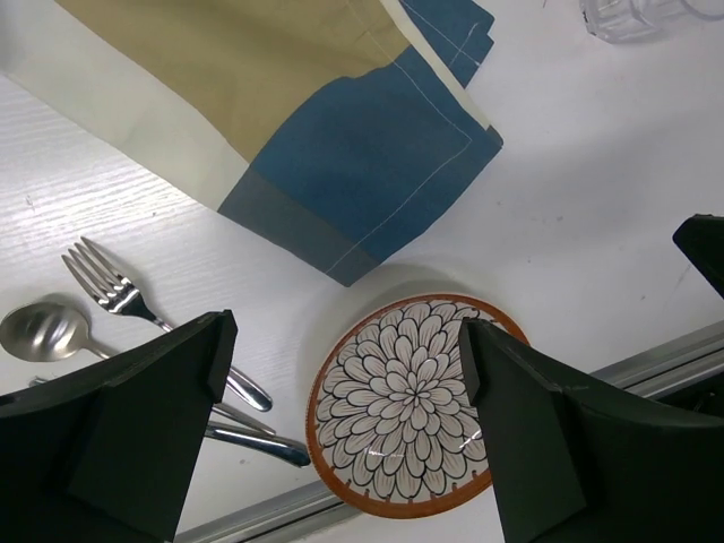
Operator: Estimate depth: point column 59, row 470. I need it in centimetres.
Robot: ~7.0 cm
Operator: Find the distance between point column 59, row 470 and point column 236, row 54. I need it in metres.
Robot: ~0.294 m
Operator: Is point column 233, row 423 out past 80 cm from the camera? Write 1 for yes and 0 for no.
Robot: 0
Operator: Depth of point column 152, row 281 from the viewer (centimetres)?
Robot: ~32.5 cm
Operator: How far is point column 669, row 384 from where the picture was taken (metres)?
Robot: ~0.468 m
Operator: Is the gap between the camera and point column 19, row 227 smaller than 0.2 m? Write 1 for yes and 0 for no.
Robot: 0
